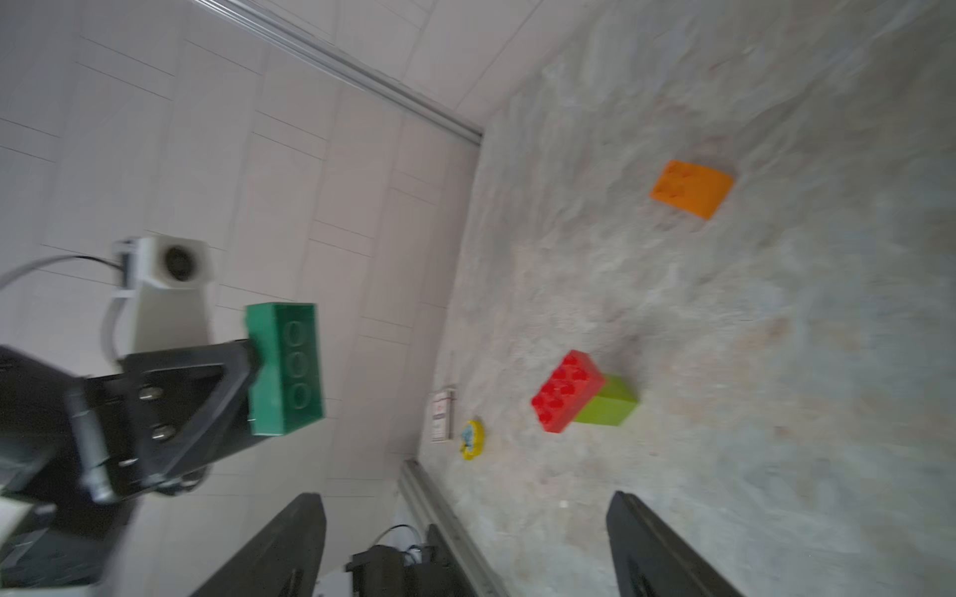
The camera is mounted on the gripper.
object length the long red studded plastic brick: 7.0 cm
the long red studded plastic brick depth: 28.0 cm
